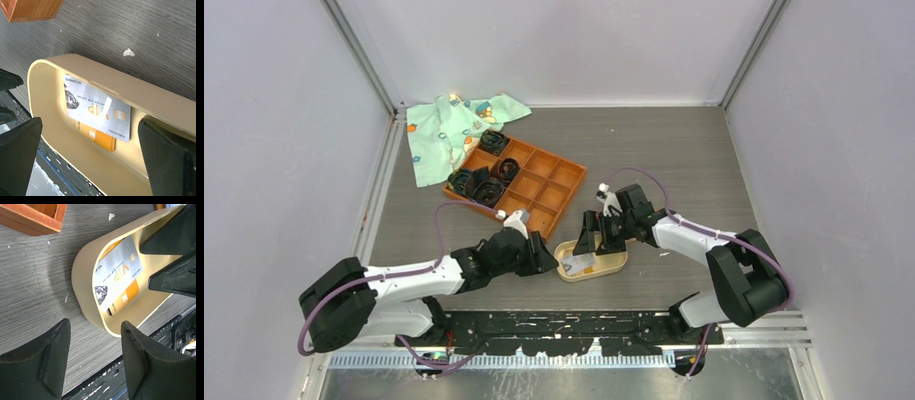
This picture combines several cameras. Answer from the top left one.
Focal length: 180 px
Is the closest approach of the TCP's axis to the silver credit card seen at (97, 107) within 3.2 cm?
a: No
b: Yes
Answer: b
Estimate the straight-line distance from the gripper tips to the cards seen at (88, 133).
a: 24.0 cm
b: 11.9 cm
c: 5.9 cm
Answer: c
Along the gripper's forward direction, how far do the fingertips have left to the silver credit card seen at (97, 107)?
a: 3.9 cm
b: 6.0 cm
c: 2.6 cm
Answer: c
